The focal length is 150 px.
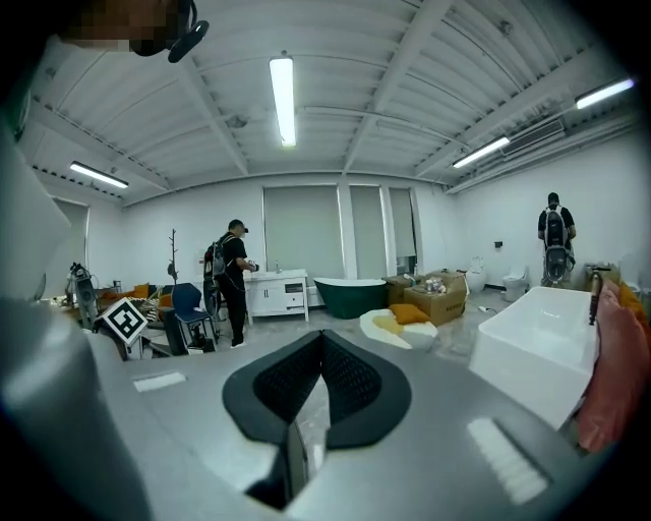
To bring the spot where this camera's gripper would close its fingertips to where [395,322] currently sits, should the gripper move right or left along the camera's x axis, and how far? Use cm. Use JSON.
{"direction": "right", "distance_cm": 86.5}

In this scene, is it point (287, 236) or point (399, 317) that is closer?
point (399, 317)

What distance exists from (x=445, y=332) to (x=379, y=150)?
3.022m

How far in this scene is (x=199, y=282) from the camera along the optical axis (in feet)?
7.613

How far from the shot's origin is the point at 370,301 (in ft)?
7.831

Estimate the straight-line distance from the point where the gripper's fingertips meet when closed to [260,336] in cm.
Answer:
225.0

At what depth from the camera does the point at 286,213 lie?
9.763 feet

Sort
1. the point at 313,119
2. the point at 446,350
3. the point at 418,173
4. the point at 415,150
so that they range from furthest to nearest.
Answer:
the point at 418,173, the point at 415,150, the point at 313,119, the point at 446,350

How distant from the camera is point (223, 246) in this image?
1501 mm

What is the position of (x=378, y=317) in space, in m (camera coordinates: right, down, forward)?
(0.718, 0.783, 1.747)

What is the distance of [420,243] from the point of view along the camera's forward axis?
314.3cm

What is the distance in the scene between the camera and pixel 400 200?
3261 millimetres

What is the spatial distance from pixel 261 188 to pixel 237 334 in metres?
2.561

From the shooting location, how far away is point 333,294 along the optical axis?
7.714 feet

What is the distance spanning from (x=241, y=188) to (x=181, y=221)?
1.486 m

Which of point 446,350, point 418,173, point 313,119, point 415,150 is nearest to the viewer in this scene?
point 446,350

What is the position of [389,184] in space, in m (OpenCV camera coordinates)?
(1.530, -1.547, 3.099)

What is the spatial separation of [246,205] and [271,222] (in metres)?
0.587

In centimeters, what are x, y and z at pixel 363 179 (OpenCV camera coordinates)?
(92.5, -159.4, 304.5)

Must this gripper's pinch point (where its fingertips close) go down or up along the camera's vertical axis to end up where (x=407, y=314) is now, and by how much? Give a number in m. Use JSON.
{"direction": "down", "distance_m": 0.654}

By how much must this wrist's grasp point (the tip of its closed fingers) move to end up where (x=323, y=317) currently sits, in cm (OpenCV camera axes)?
(6.8, 101.7, 236.7)

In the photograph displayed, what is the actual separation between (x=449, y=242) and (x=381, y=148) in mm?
2787

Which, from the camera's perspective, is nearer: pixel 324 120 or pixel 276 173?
pixel 324 120

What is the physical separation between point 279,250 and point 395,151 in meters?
2.910

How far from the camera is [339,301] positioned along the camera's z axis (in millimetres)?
2344

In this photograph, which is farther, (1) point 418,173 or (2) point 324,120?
(1) point 418,173

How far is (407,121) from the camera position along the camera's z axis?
144.8 cm
